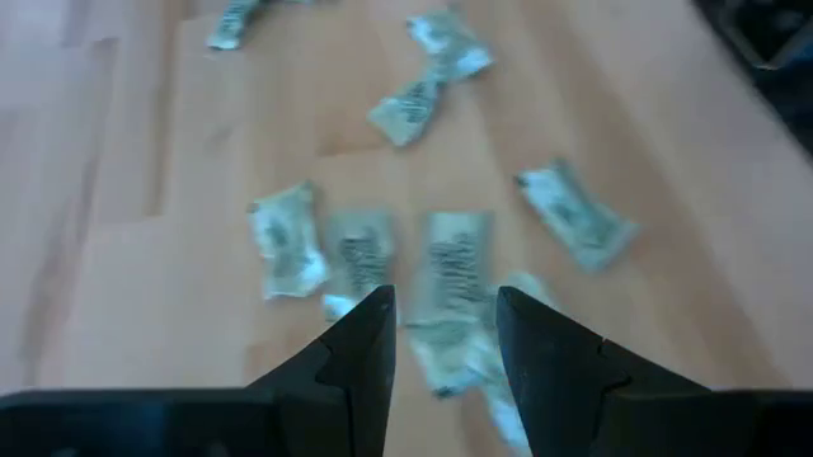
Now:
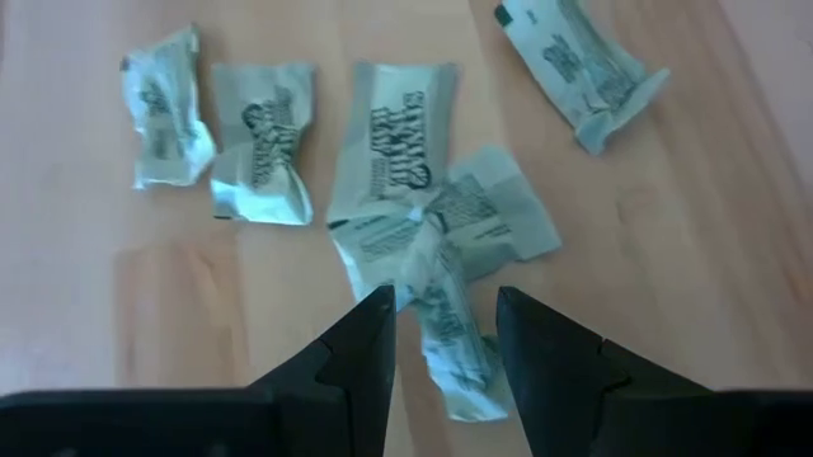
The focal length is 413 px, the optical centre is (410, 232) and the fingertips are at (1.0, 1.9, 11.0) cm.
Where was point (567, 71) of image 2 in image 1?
[568, 219]
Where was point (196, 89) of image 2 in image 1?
[313, 228]
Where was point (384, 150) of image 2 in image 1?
[445, 272]
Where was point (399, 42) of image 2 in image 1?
[450, 196]
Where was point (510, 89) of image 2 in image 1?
[529, 230]
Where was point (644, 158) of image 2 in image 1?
[624, 279]
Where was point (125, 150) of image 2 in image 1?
[253, 269]
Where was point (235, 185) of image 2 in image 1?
[338, 297]
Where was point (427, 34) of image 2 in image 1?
[469, 191]
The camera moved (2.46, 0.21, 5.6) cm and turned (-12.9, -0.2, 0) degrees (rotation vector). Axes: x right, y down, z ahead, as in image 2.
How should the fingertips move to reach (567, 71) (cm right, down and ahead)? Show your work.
Match in image 1: (568, 219)
Lens distortion: small
Without the rotation = (568, 219) rotated by (12.9, 0.2, 0) degrees = (575, 124)
Shift in y = 124 - 71 = 53 px
Pixels from centre = 124 - 232 = -108 px
Depth = (focal length × move down - pixels from centre × move ahead) / shift = (413 × 0.21 - (-108) × 5.6) / 53 = (86.73 - (-604.8)) / 53 = 691.53 / 53 = 13.0 cm
Right of the camera = (x - centre x) × depth / focal length = (567 - 410) × 13.0 / 413 = 4.9 cm
Down from the camera = (y - centre y) × depth / focal length = (71 - 232) × 13.0 / 413 = -5.1 cm
From the fingertips = (right, down, depth) - fingertips = (4.9, -5.1, 13.0) - (1.0, 1.9, 11.0) = (3.9, -7.0, 2.0) cm
Between the fingers? no
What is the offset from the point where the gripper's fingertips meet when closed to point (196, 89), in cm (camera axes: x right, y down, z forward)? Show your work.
Match in image 1: (313, 228)
Lens distortion: small
Without the rotation = (313, 228) rotated by (12.9, 0.2, 0) degrees = (312, 133)
Shift in x = 312 - 196 = 116 px
Pixels from centre = 312 - 410 = -98 px
Depth = (focal length × move right - pixels from centre × move ahead) / shift = (413 × 2.46 - (-98) × 5.6) / 116 = (1015.98 - (-548.8)) / 116 = 1564.78 / 116 = 13.5 cm
Right of the camera = (x - centre x) × depth / focal length = (196 - 410) × 13.5 / 413 = -7.0 cm
Down from the camera = (y - centre y) × depth / focal length = (89 - 232) × 13.5 / 413 = -4.7 cm
From the fingertips = (right, down, depth) - fingertips = (-7.0, -4.7, 13.5) - (1.0, 1.9, 11.0) = (-8.0, -6.6, 2.5) cm
Between the fingers? no
